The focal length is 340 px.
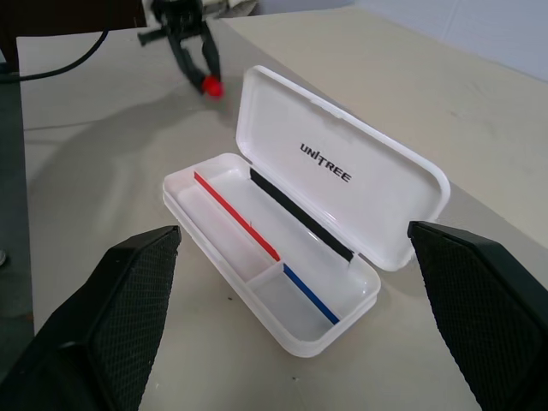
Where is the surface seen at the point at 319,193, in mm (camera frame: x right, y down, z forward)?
(44, -10, 299)

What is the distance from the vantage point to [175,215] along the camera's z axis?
314 mm

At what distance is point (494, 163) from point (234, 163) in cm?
32.1

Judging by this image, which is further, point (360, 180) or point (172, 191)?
point (172, 191)

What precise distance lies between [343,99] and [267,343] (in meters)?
0.398

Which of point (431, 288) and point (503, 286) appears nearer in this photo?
point (503, 286)

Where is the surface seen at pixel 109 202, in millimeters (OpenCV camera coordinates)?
(-154, -2, 322)

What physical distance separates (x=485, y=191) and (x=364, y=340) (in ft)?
0.809

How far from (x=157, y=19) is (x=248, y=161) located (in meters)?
0.181

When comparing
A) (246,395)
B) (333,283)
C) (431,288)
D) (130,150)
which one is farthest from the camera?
(130,150)

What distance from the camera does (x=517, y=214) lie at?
1.142 feet

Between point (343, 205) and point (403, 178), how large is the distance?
2.42 inches

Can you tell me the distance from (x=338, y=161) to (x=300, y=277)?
9.7 centimetres

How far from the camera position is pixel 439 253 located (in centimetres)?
8.5

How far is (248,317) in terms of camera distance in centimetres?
24.6

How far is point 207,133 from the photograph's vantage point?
1.362 ft

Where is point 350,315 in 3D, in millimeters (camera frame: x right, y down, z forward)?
(57, 78, 236)

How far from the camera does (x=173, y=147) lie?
0.391 meters

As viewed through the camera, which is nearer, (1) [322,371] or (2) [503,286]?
(2) [503,286]

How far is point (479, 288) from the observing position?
0.226 feet

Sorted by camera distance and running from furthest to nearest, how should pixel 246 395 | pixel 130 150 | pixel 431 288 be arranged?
pixel 130 150 → pixel 246 395 → pixel 431 288

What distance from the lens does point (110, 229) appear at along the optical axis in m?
0.297

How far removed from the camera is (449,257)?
80mm
